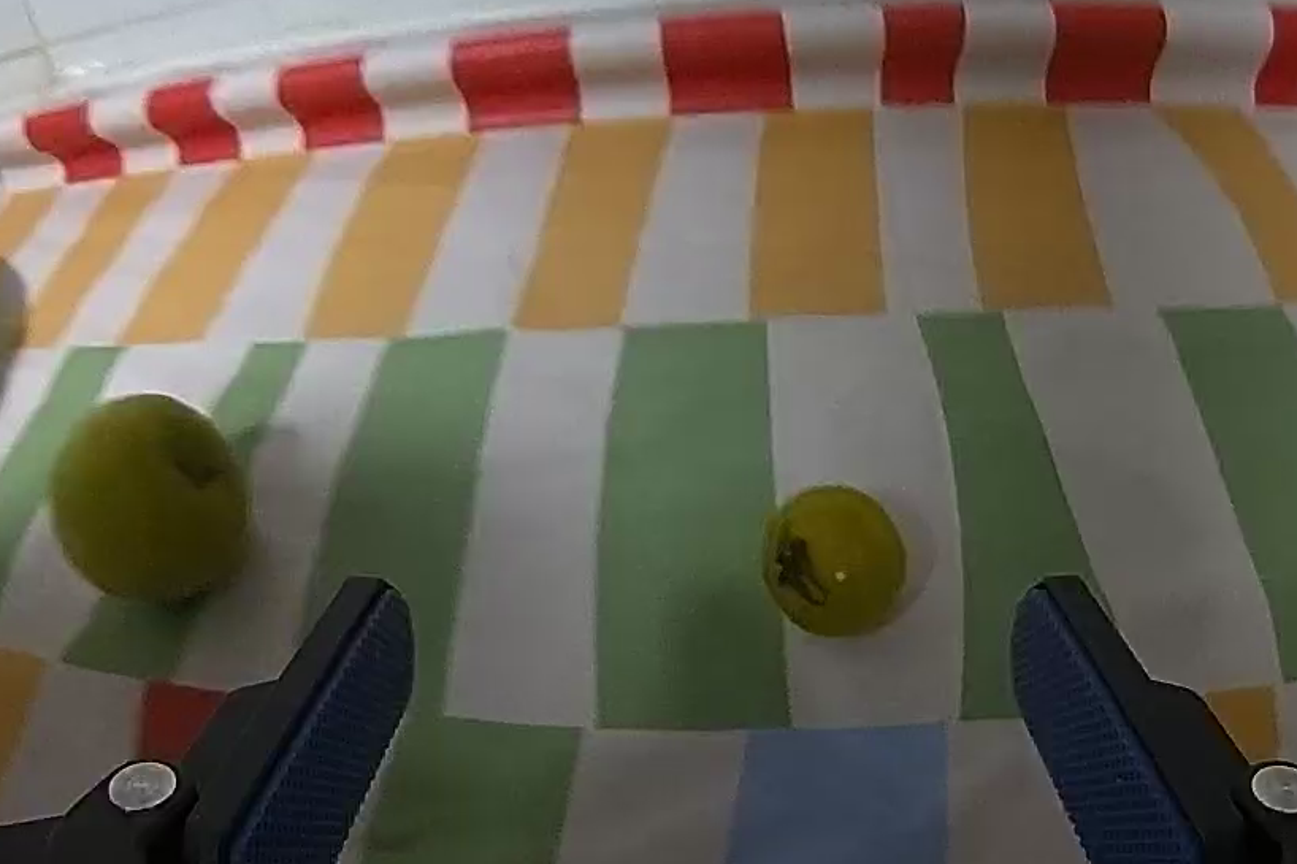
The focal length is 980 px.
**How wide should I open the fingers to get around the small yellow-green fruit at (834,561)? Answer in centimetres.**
2.7 cm

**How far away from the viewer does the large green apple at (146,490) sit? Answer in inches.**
7.2 in

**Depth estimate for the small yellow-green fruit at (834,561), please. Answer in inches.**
7.0 in

